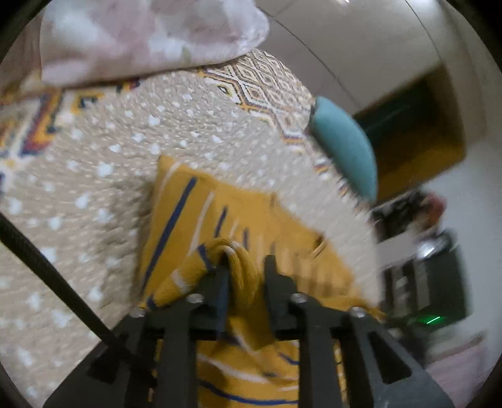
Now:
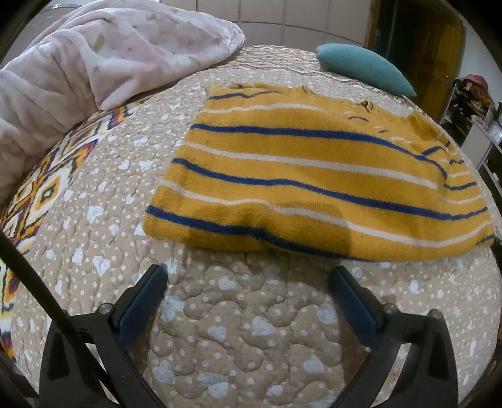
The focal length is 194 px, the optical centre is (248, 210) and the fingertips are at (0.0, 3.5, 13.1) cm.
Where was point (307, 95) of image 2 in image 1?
[268, 209]
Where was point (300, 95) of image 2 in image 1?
[262, 207]
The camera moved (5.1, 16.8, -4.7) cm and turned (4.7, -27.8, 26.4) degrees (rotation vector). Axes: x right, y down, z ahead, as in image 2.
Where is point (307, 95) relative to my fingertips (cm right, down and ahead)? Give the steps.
Same point in image 1: (268, 209)
Lens distortion: too large to triangulate
Estimated depth ~ 25.1 cm
Right of the camera ~ 9.1 cm
Down from the camera ~ -17.8 cm
Offset = (right, down, depth) - fingertips = (9.1, -17.8, 25.1) - (0.0, 3.5, 13.1) = (9.1, -21.3, 12.0) cm
Would closing now pinch that exact spot? no
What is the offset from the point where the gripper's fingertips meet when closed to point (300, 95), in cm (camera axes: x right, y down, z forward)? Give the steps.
Same point in image 1: (262, 207)
Lens distortion: too large to triangulate
Estimated depth ~ 24.7 cm
Right of the camera ~ 7.9 cm
Down from the camera ~ -17.4 cm
Offset = (right, down, depth) - fingertips = (7.9, -17.4, 24.7) - (0.0, 3.5, 13.1) = (7.9, -20.9, 11.6) cm
Would closing now pinch that exact spot? no
